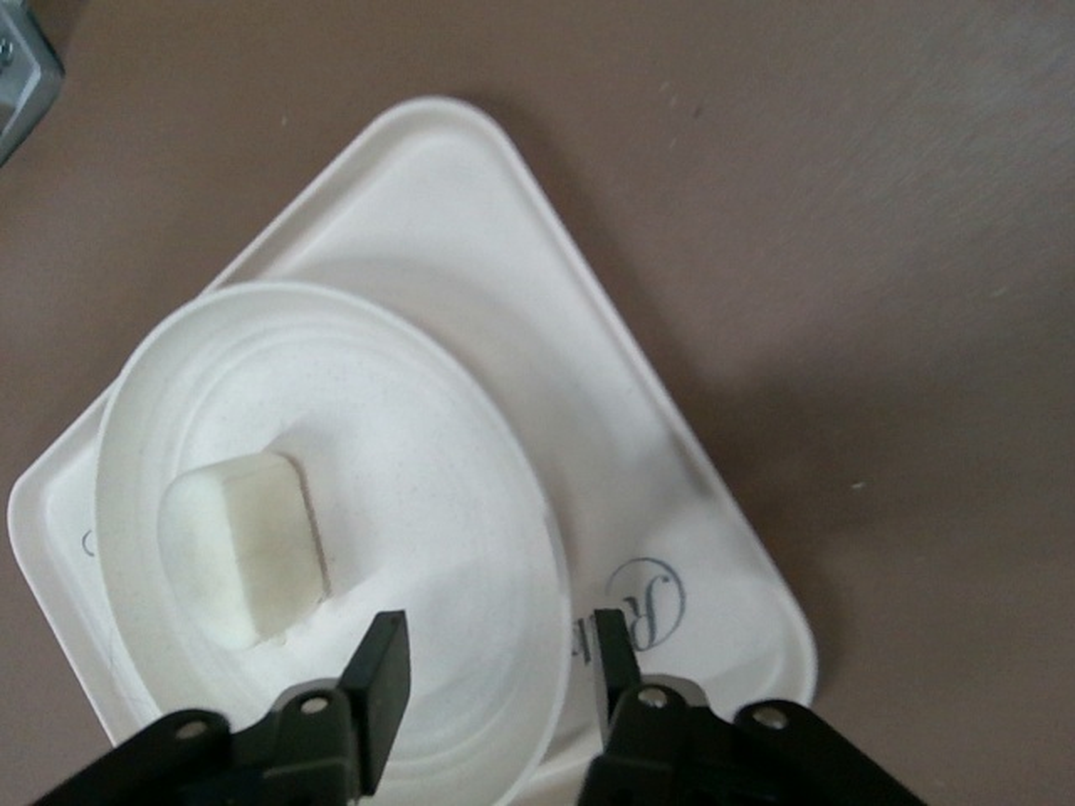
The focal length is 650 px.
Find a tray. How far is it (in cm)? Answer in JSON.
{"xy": [672, 472], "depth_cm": 19.2}
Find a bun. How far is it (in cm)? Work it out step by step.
Location: (244, 544)
Edges: (217, 465), (265, 639)
Apparent size = sqrt((265 - 217)^2 + (639 - 465)^2) = 180 px
True size ≈ 5.9 cm
Depth = focal length * true size / apparent size = 650 * 5.9 / 180 = 21.3 cm
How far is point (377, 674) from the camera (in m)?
0.131
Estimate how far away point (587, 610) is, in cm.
20.9
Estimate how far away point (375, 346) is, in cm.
21.3
